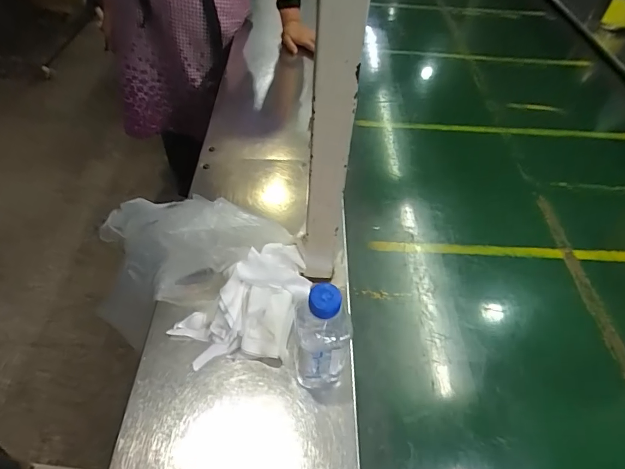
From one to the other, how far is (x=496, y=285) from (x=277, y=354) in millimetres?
349

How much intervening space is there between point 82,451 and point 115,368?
0.217 meters

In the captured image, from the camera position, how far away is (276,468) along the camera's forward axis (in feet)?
1.454

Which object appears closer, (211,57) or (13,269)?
(211,57)

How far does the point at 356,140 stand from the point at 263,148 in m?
0.194

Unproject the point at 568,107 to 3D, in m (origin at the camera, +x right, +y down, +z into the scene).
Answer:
(0.770, -0.384, 1.229)

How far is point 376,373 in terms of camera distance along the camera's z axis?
53.1cm

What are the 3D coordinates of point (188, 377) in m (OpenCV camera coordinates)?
(-0.150, 0.174, 0.497)

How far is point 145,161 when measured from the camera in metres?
1.674

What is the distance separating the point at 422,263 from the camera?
654 mm

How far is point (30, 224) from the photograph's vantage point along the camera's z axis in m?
1.494

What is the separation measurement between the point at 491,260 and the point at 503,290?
6.5cm

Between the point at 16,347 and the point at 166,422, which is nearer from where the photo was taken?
the point at 166,422

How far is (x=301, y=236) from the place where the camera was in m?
0.569

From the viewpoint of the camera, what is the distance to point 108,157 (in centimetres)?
169.8

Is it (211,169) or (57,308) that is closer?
(211,169)

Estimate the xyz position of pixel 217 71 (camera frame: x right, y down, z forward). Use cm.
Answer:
(-25.2, -43.4, 108.8)

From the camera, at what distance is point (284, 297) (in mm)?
529

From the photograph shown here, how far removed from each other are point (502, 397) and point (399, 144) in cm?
52.0

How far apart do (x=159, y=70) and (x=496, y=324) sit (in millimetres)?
1038

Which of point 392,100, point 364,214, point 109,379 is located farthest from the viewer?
point 109,379

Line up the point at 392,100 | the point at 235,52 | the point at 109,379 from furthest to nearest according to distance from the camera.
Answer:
the point at 109,379 > the point at 235,52 > the point at 392,100

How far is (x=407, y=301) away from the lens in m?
0.611
